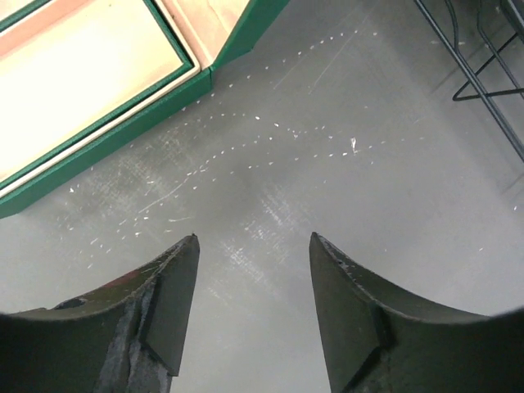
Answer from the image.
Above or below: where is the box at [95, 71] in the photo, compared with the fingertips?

The box at [95, 71] appears above the fingertips in the photo.

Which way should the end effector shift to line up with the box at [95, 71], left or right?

Going by the photo, left.

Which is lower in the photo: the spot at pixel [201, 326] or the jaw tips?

In the photo, the spot at pixel [201, 326] appears lower than the jaw tips.

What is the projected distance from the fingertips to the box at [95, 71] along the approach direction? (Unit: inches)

3.9 in forward.

